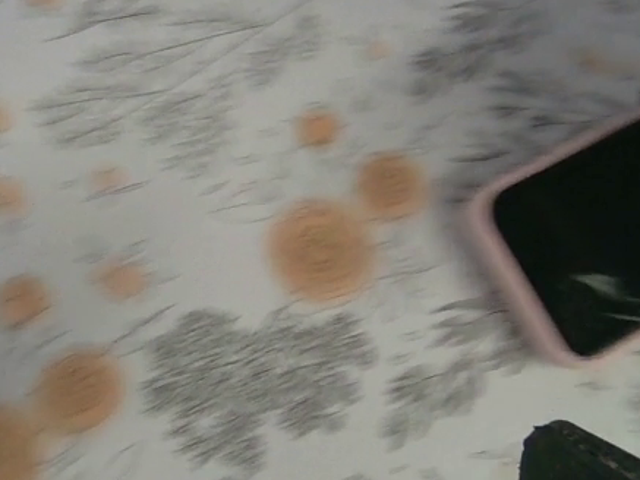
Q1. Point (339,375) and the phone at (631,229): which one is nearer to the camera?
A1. point (339,375)

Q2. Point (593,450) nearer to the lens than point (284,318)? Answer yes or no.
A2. Yes

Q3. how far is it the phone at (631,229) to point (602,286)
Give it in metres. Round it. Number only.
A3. 0.03

